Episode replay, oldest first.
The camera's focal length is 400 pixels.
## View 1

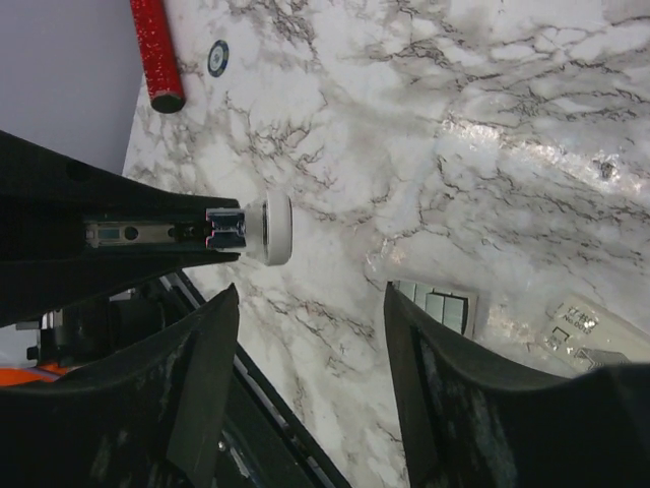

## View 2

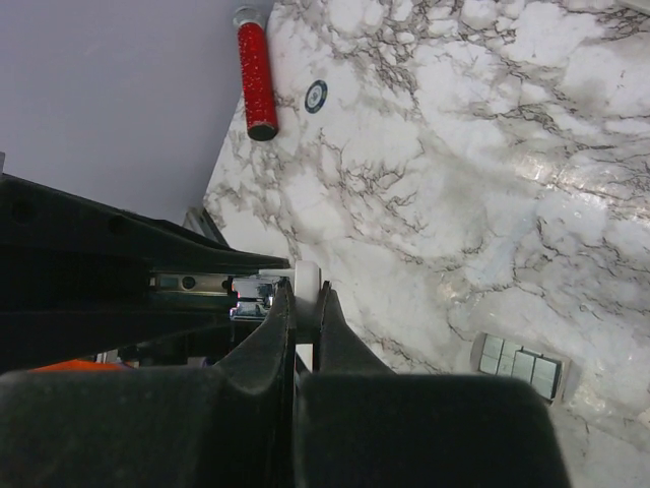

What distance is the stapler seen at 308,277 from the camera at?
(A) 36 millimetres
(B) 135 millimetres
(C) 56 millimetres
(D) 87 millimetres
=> B
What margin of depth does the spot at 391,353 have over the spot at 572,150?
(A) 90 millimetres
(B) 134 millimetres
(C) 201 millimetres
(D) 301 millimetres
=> A
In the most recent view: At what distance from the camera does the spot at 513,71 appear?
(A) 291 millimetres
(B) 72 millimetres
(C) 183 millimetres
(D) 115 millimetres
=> A
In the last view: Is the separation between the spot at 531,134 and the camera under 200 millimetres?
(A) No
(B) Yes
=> A
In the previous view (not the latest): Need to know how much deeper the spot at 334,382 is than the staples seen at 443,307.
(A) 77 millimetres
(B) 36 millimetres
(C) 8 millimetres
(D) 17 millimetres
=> A
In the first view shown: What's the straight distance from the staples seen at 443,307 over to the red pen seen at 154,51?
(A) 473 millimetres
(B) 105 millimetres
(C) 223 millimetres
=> A
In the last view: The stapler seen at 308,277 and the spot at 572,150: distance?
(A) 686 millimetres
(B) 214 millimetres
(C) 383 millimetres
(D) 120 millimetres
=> B
